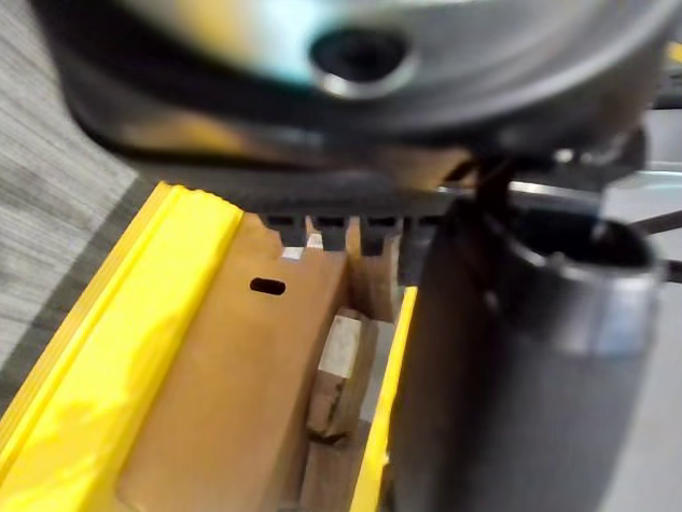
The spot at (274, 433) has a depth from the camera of 492 mm.
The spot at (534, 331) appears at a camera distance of 44 mm.
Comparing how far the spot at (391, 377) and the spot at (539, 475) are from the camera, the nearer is the spot at (539, 475).
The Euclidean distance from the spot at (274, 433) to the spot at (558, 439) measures 532 mm.
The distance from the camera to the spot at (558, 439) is 45 mm.
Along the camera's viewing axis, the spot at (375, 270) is 584 mm out.
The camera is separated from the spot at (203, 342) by 629 mm.
